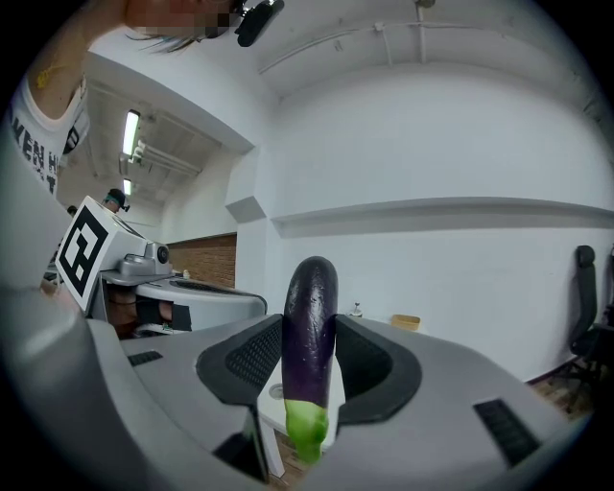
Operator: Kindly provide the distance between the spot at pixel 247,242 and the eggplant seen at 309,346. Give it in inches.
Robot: Best guess: 53.0 inches.
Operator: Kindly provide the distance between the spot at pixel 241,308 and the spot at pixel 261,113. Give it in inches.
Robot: Best guess: 77.3 inches.
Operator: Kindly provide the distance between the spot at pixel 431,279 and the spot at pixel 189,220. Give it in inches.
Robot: Best guess: 146.2 inches.
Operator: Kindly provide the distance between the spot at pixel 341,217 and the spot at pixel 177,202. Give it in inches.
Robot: Best guess: 188.7 inches.
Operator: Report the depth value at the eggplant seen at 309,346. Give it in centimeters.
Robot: Its depth is about 9.5 centimeters.
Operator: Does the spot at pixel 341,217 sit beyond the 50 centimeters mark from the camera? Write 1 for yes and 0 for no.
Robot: 1
